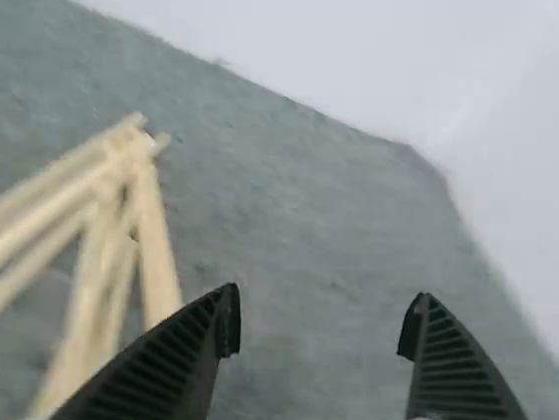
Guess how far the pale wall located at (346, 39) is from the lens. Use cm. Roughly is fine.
The depth is 50cm.
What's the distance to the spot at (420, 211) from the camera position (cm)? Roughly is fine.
47cm.
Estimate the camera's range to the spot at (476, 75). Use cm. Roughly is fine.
Roughly 57cm.
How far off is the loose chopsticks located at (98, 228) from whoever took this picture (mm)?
Around 254mm.
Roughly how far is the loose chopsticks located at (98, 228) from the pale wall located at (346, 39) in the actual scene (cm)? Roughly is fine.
My estimate is 37cm.
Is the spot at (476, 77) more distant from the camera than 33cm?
Yes
